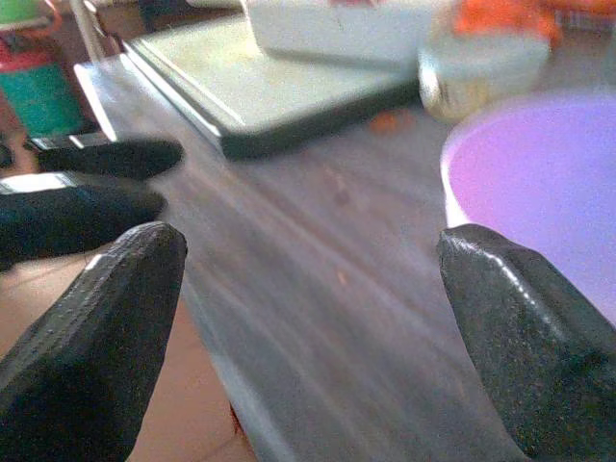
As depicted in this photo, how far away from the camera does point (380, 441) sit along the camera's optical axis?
0.129m

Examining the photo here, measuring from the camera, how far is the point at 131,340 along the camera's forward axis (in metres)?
0.068

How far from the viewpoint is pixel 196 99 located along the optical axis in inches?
13.98

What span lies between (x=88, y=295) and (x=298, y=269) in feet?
0.443

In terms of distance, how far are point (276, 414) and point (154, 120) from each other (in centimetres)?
32.1

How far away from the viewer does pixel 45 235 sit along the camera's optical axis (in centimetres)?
13.1

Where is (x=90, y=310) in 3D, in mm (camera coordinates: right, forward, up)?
(-35, 62, -13)

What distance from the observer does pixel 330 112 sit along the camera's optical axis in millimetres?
286

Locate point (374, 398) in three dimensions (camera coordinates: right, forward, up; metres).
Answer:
(0.024, 0.140, -0.061)

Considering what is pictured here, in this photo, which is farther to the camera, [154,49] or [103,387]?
[154,49]

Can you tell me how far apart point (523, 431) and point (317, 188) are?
0.644ft

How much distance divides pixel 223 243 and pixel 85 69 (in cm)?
49.9

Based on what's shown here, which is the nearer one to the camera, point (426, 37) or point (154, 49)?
point (426, 37)

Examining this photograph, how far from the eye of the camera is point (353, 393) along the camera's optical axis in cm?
14.3

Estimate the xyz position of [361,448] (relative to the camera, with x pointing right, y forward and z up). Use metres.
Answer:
(0.018, 0.128, -0.072)

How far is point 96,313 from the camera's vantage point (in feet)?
0.203

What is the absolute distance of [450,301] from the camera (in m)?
0.091

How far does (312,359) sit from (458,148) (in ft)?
0.328

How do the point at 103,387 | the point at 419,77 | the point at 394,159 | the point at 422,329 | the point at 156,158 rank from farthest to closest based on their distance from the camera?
the point at 419,77 → the point at 394,159 → the point at 156,158 → the point at 422,329 → the point at 103,387

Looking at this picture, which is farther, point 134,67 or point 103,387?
point 134,67

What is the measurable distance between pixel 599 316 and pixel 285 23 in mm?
399

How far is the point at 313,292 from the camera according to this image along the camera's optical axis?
18.3 centimetres

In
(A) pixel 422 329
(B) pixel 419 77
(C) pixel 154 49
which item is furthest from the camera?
(C) pixel 154 49
